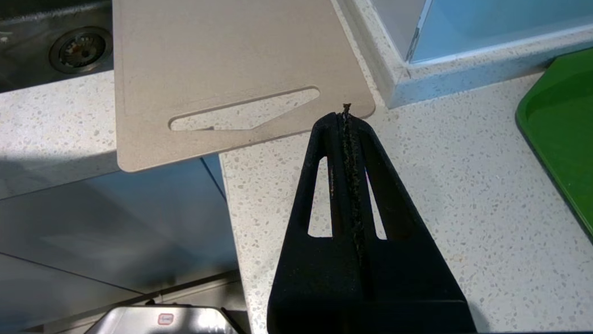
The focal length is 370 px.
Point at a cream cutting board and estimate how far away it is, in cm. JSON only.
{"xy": [230, 39], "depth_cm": 39.5}
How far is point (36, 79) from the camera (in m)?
0.66
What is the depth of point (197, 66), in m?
0.38
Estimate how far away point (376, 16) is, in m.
0.33
